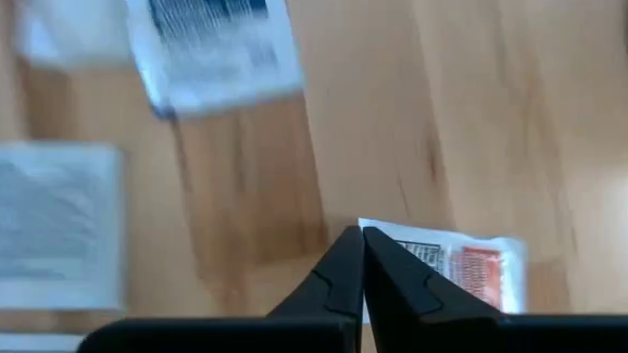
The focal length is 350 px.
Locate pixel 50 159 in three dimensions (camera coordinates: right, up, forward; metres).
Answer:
(-0.084, 0.006, 0.115)

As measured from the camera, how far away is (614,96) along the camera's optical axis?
0.13m

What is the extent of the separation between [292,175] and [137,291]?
0.204 feet

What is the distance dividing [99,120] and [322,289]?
0.10 meters

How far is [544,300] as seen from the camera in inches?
4.82

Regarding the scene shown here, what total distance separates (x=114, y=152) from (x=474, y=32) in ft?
0.43

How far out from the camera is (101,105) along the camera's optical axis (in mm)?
117

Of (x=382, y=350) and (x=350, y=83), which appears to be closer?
(x=382, y=350)

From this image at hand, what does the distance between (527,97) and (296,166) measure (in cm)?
8.9

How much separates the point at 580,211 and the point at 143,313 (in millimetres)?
157

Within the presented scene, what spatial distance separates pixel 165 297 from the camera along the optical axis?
116mm

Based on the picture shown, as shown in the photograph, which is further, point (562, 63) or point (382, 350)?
point (562, 63)

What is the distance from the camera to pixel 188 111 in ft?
0.38

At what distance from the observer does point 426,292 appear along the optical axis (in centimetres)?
6.4

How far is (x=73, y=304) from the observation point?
0.11 m

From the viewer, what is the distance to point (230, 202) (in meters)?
0.12

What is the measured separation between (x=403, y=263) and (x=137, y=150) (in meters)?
0.09

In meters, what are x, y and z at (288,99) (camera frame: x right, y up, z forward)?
(-0.009, 0.026, 0.121)

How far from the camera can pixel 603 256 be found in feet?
0.41

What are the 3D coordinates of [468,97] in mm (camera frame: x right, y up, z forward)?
(56, 29, 124)
